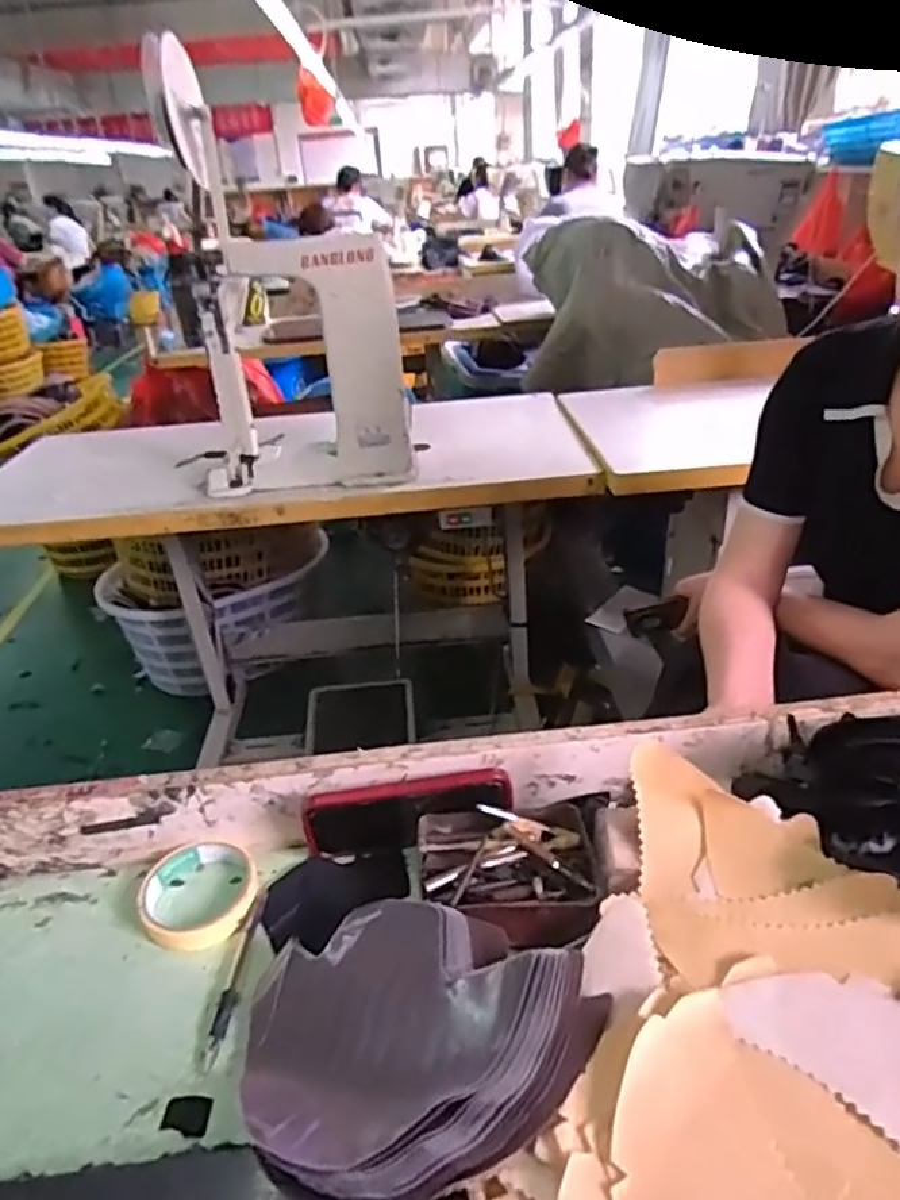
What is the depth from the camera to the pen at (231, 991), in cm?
52.1
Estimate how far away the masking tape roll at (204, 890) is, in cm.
57.3
